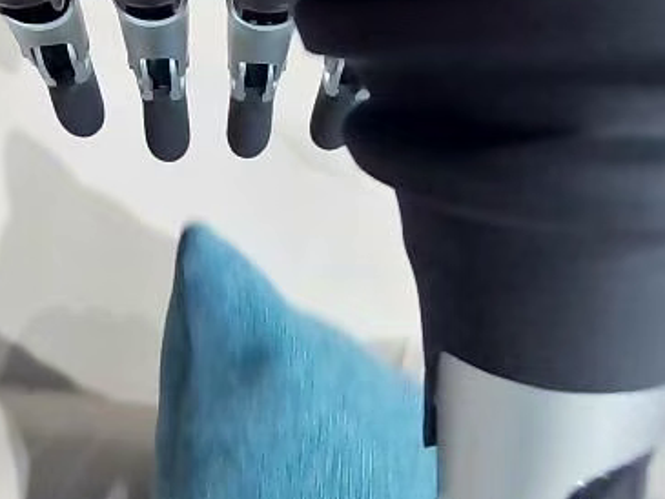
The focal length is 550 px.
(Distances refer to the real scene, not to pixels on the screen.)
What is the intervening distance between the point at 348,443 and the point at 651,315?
0.140 meters

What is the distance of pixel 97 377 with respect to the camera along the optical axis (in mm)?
275

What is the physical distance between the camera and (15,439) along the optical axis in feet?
0.715

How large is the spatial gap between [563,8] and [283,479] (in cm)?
16.3

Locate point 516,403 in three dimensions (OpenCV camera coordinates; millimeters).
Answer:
(21, 18, 67)

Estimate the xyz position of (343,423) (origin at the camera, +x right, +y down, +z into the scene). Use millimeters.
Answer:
(3, 58, 188)

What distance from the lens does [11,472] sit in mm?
210

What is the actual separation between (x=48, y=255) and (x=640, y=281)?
0.262 m

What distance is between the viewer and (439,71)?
0.179ft

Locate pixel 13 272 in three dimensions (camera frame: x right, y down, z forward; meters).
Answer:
(-0.151, 0.011, 0.248)

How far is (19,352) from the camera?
25.0 centimetres

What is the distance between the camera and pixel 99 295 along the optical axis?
275 millimetres

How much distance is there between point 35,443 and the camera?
8.64 inches

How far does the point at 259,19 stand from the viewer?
134mm

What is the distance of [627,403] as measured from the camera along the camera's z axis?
6.5cm

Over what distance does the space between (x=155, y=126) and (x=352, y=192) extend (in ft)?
0.799

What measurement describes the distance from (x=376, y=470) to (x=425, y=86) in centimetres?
15.3

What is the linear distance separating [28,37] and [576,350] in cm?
13.0
